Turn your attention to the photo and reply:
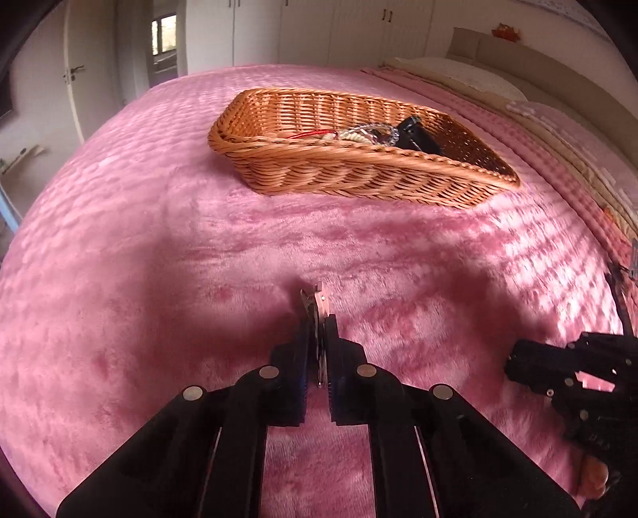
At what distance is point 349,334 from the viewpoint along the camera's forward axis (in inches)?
5.01

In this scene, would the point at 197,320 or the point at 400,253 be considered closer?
the point at 197,320

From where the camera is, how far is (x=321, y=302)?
0.12 m

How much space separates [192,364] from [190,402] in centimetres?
5.0

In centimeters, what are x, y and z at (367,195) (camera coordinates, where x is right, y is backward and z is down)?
(4.3, -20.8, -6.0)

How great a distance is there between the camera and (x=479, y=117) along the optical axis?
0.61m

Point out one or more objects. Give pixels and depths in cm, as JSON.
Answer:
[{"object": "pink star hair clip", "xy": [318, 307], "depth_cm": 12.3}, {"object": "wicker basket", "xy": [359, 175], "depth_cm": 18.0}]

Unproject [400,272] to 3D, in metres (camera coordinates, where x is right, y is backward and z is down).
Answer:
(0.055, -0.158, 0.006)

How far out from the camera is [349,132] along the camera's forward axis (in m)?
0.24

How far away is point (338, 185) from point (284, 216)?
53mm

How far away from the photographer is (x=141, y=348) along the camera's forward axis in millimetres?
103

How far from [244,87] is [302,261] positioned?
595 millimetres

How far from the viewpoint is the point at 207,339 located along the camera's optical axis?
114 millimetres

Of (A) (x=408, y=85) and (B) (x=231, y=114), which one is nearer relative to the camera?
(B) (x=231, y=114)

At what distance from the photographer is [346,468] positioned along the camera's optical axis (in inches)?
3.17

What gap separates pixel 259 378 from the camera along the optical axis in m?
0.08

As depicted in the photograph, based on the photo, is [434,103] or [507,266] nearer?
[507,266]

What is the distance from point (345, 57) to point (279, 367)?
2280 mm
